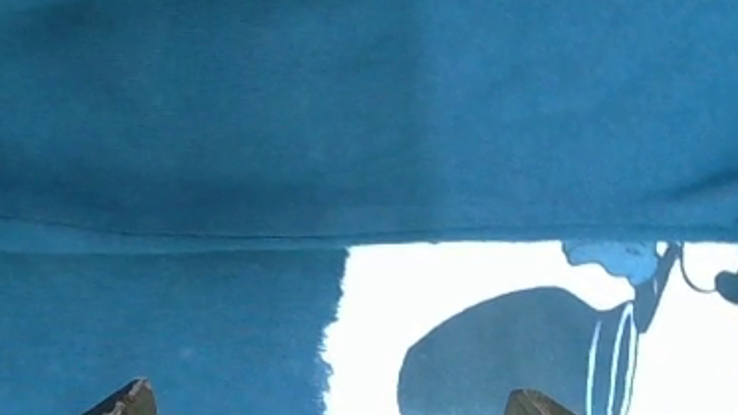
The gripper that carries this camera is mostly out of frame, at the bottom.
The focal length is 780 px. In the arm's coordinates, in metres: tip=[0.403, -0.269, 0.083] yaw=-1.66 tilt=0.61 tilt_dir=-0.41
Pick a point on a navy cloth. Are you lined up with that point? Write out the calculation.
Navy cloth: at (76, 92)
Spot straight below the gripper: (285, 302)
Offset right in the picture ~ -0.048 m
Offset up in the picture ~ 0.055 m
Picture right, in the arm's axes = (cos(yaw), sin(yaw)) = (cos(-1.66), sin(-1.66)) = (-0.089, -0.996)
Picture up, in the arm's axes = (-sin(yaw), cos(yaw)) = (0.996, -0.089)
Move = offset right * picture right + offset up * picture up = -0.048 * (-0.089, -0.996) + 0.055 * (0.996, -0.089) = (0.059, 0.043) m
Goal = tip + move = (0.403, -0.269) + (0.059, 0.043) = (0.462, -0.226) m
Distance to move = sqrt(0.059**2 + 0.043**2) = 0.073 m
Lined up (within 0.02 m)? 0.073 >= 0.02, so no
